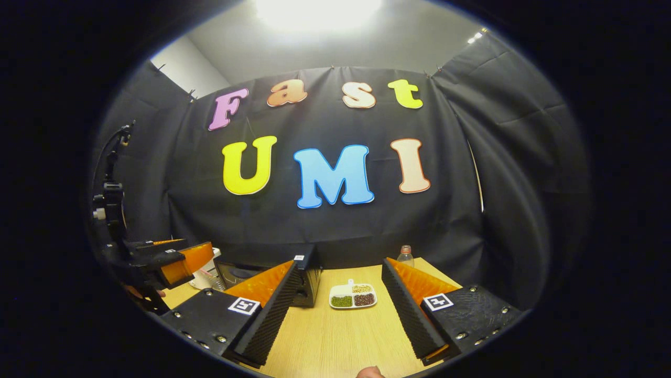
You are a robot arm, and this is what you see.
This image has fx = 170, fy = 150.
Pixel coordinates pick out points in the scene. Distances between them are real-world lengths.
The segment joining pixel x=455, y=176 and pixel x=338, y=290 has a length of 82.0 centimetres.
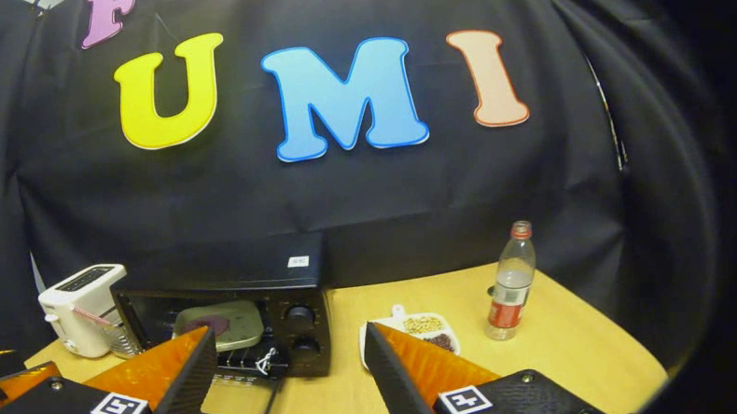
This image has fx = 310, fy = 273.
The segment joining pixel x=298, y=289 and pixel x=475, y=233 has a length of 51.0 centimetres.
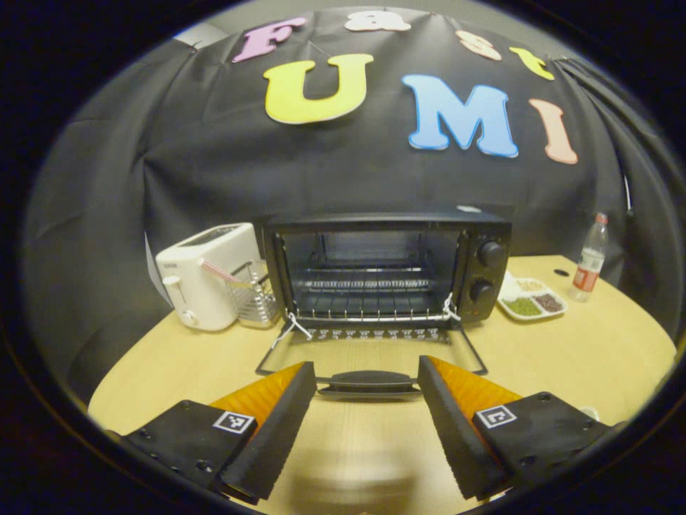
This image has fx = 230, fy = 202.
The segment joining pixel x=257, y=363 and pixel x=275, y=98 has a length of 75.3 centimetres.
